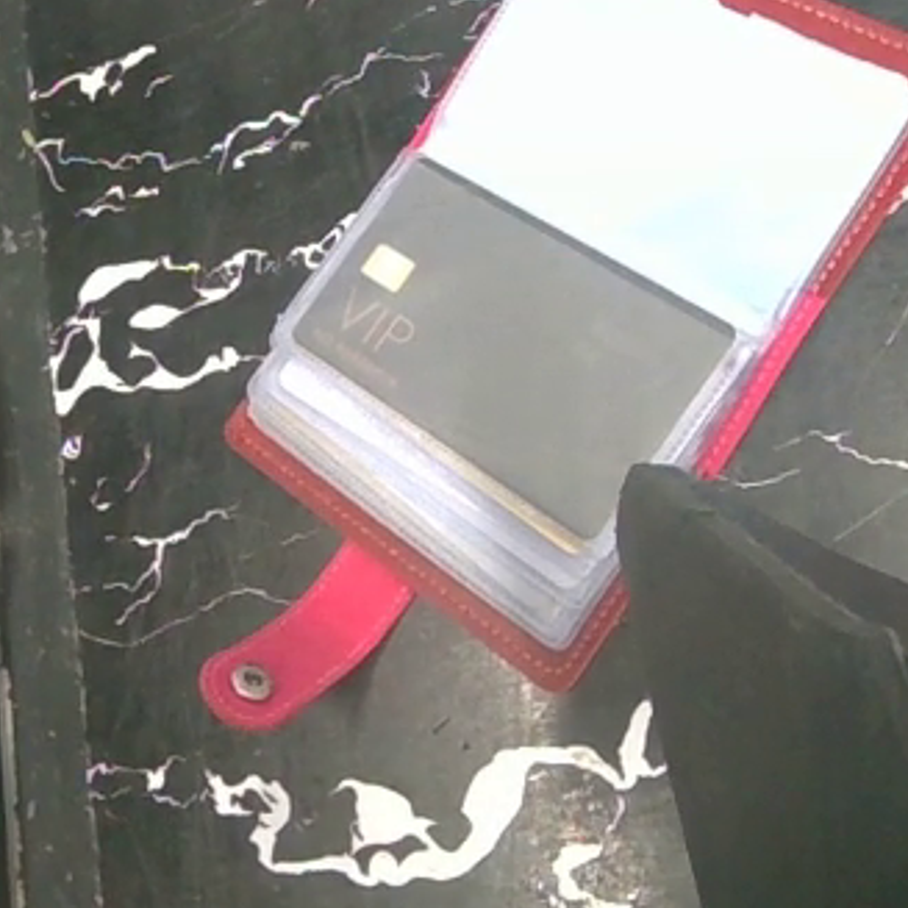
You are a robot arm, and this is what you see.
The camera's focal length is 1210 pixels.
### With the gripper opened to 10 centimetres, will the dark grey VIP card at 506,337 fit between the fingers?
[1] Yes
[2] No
1

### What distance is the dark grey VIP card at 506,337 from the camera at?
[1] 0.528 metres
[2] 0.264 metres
2

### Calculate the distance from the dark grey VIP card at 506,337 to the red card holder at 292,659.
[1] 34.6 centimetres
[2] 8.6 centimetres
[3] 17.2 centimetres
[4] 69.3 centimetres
2

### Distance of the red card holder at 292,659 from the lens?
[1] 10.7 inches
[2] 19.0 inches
1

